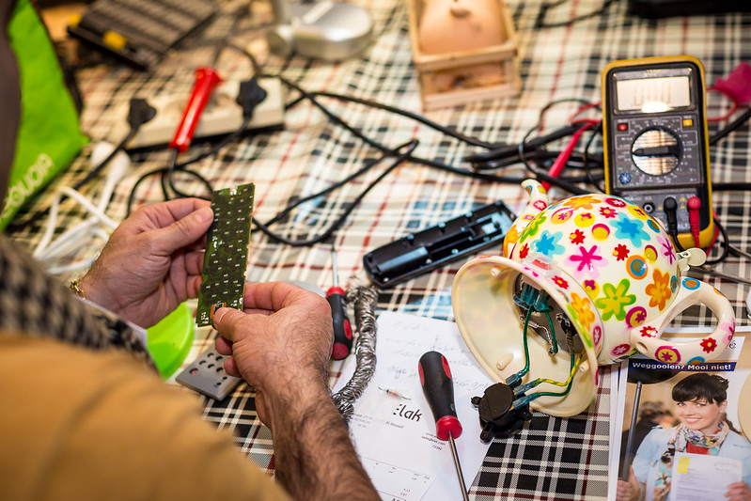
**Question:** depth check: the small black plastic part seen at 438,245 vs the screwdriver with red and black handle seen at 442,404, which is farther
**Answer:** the small black plastic part

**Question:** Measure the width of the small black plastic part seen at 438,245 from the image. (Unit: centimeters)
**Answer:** 3.5 cm

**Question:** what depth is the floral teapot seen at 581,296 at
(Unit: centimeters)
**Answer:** 72.9 cm

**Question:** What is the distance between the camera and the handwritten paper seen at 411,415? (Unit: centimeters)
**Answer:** 81.9 cm

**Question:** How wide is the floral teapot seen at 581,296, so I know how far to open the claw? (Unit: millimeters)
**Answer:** 189 mm

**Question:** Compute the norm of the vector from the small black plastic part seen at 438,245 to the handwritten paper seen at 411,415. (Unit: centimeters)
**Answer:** 18.0 cm

